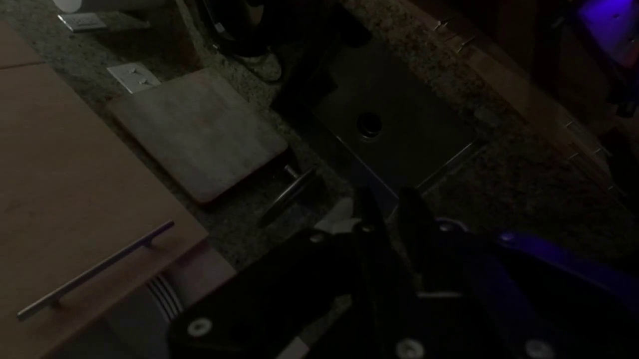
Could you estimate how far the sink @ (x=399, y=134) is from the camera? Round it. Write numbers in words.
one hundred fifteen centimetres

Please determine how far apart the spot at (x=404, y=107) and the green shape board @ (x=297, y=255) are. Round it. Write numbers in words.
no green shape board in this image

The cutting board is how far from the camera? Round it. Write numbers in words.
one hundred seven centimetres

